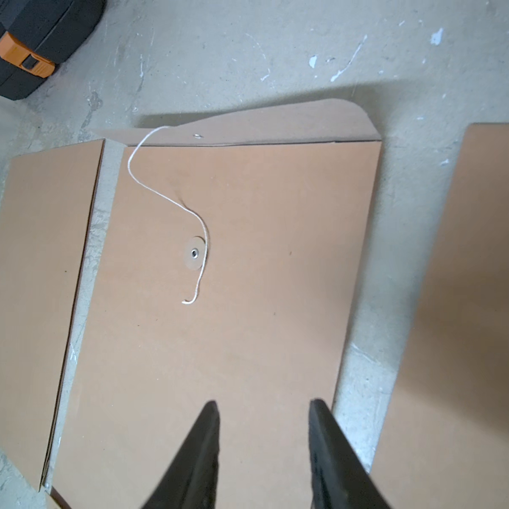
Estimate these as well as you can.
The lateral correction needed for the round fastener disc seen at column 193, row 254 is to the left.
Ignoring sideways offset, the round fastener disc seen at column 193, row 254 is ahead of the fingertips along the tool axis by fourteen centimetres.
